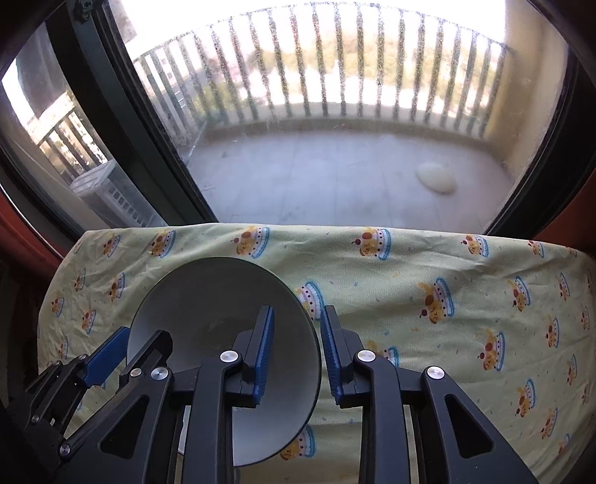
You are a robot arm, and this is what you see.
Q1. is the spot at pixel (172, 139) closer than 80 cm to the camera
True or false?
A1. True.

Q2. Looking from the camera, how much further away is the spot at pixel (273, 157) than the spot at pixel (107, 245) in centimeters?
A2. 13.3 cm.

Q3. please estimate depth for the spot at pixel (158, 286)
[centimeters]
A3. 13.7 cm.

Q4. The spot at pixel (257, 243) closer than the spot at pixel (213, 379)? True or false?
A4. False.

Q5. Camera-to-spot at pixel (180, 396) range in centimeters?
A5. 6.2 cm.

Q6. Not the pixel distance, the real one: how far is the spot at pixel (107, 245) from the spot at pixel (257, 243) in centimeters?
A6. 24.7 cm.

